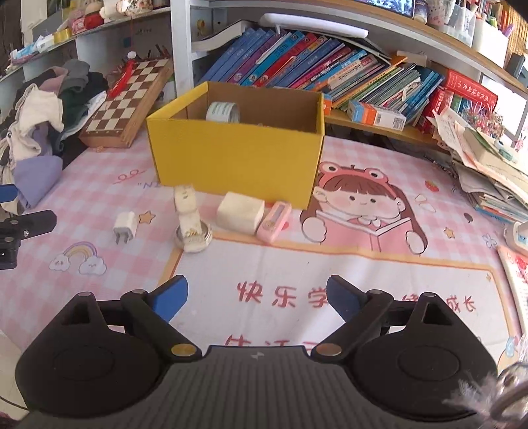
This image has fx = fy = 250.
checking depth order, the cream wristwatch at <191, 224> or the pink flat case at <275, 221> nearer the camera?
The cream wristwatch
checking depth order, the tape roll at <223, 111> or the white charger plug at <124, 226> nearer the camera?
The white charger plug
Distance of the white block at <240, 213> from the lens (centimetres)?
About 30 cm
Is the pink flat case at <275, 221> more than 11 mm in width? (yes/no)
Yes
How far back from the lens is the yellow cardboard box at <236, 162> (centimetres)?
About 31 cm
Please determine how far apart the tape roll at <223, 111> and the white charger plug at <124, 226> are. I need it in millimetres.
About 268 mm
